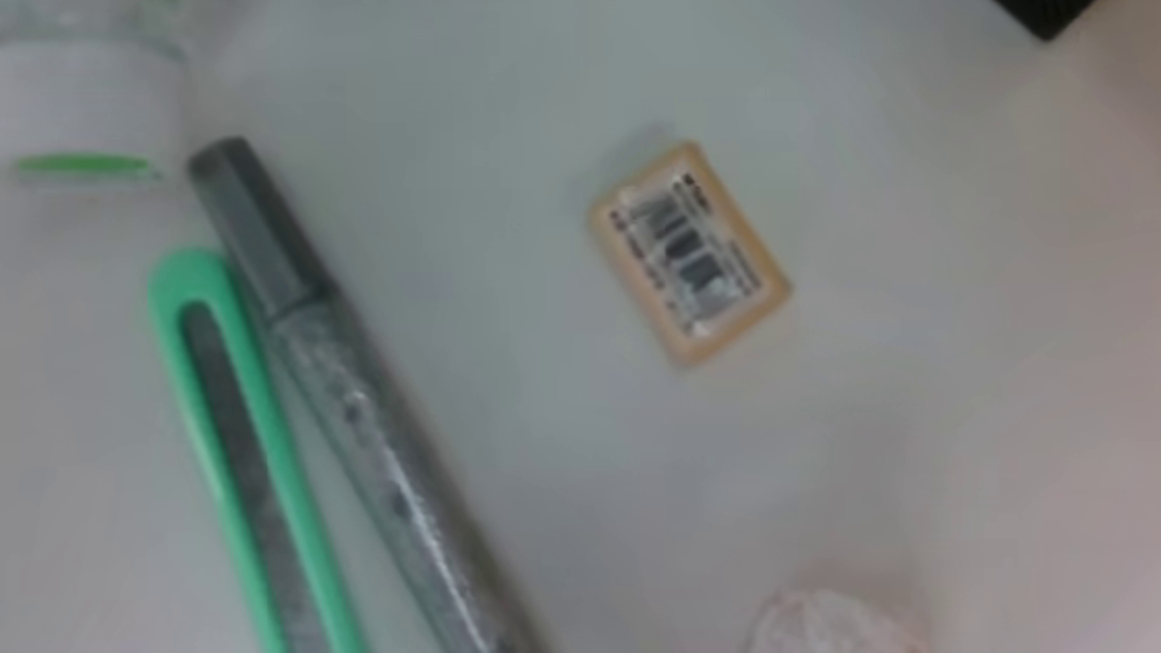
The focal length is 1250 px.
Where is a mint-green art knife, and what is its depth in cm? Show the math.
Pixel: (276, 537)
Edges: (206, 475), (290, 445)
Size in the image = √((290 − 206)² + (475 − 445)²) = 89 px
Actual size ≈ 1.5 cm
Distance from the camera = focal length × actual size / size in the image = 1250 × 1.5 / 89 = 21.1 cm
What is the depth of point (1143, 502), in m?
0.207
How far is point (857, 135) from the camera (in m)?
0.223
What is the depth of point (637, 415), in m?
0.215
